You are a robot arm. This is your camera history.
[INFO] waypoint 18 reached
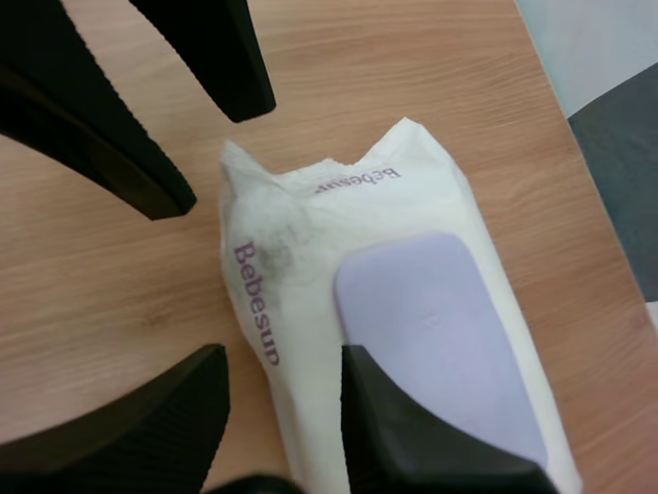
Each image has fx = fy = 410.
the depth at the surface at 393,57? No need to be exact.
I'd estimate 29 centimetres.
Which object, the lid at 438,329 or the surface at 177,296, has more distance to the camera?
The farther one is the surface at 177,296.
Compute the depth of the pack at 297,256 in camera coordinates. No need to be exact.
That's 16 centimetres.
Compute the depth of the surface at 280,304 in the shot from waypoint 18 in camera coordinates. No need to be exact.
It's 16 centimetres away.
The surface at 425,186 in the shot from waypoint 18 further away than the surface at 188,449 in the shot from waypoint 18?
yes
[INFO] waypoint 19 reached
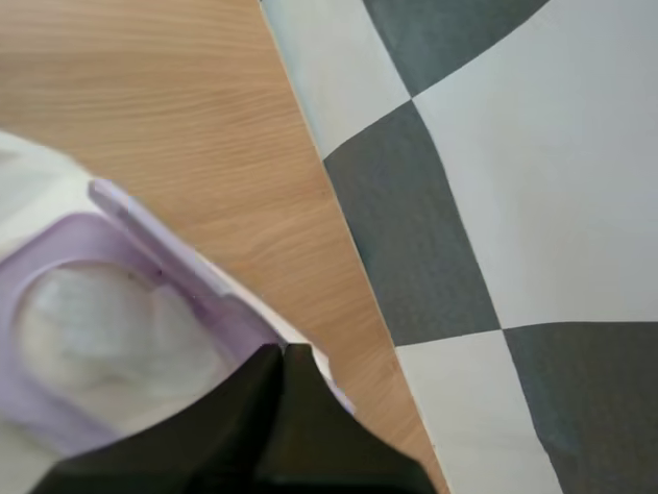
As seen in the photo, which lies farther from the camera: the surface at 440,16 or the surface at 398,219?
The surface at 398,219 lies farther out.
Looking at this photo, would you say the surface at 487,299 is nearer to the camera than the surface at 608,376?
no
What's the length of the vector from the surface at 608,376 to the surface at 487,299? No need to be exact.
About 7 centimetres.
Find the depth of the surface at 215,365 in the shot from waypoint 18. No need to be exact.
Close to 11 centimetres.
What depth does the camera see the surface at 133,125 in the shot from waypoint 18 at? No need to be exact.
About 10 centimetres from the camera.
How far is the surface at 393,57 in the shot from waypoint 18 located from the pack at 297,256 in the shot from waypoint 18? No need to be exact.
Roughly 20 centimetres.
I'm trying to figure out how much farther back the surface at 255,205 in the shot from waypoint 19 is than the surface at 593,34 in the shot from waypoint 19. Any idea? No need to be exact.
Roughly 10 centimetres farther from the camera.
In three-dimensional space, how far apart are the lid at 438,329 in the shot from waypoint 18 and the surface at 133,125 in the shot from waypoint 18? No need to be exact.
Looks like 13 centimetres.
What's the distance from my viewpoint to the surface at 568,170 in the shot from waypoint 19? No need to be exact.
Roughly 19 centimetres from the viewpoint.
